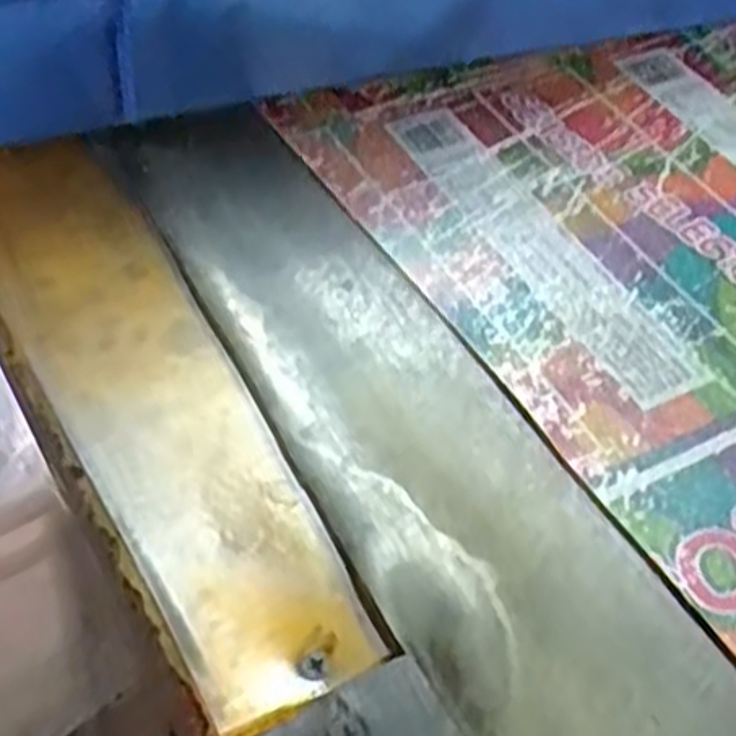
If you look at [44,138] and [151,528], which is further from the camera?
[44,138]

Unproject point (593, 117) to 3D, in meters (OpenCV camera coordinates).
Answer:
(0.089, -0.098, 0.410)

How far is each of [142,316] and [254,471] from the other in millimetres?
69

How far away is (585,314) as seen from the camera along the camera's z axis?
338 mm

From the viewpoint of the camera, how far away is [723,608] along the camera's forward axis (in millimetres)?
273

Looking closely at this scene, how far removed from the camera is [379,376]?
31.2 cm

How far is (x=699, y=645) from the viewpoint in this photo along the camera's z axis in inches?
10.49

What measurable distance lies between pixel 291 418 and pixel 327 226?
3.42 inches

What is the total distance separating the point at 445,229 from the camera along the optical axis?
360 millimetres

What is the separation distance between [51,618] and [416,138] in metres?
0.27

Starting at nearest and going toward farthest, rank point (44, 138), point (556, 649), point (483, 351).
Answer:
1. point (556, 649)
2. point (483, 351)
3. point (44, 138)

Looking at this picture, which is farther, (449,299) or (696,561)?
(449,299)

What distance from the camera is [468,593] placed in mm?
265

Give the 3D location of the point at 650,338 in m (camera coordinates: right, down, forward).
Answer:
(0.089, -0.009, 0.333)

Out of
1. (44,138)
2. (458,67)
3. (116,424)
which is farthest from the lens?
(458,67)

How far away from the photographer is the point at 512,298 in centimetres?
34.0

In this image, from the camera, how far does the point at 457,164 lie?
38.4 cm

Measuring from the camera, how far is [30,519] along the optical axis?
0.42 m

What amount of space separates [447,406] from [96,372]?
3.94 inches

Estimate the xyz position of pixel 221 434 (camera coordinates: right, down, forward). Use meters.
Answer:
(-0.040, 0.018, 0.294)

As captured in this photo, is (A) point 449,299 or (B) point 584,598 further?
(A) point 449,299

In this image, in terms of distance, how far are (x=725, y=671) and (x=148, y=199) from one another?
22.9cm

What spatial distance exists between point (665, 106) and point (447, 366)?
0.17 metres
